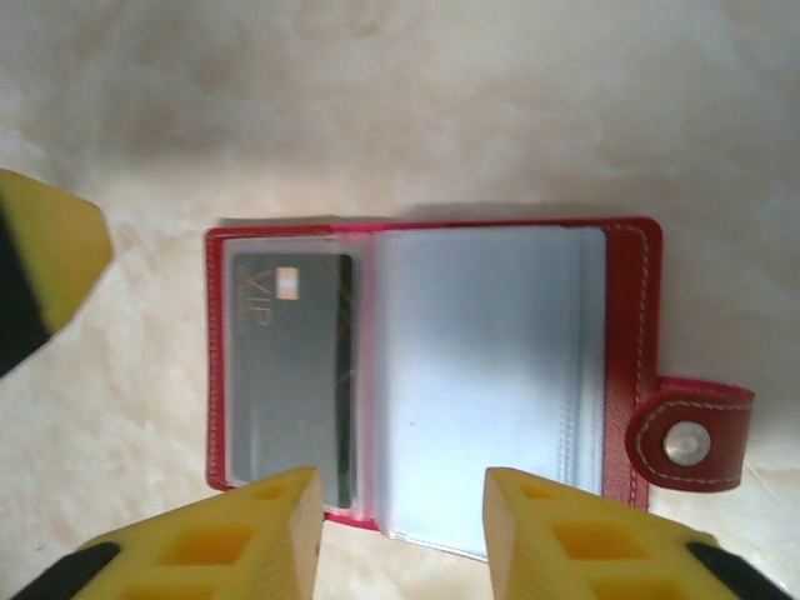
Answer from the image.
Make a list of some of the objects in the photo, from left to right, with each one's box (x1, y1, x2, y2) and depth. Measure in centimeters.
red leather card holder: [205, 216, 754, 509]; 11.5 cm
dark gray card: [228, 251, 355, 508]; 17.2 cm

